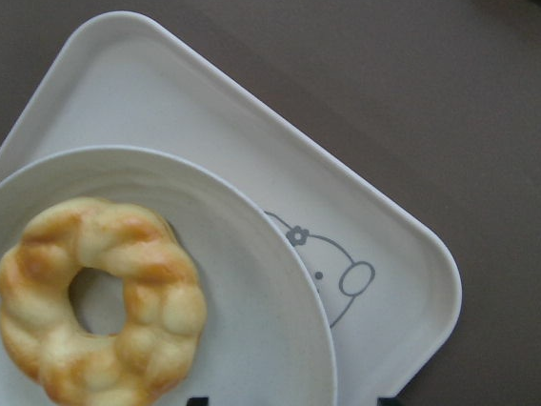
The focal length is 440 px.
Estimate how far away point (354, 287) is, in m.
0.224
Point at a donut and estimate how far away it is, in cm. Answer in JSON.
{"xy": [127, 368], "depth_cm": 20.6}
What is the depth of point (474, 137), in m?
0.210
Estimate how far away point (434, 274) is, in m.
0.211
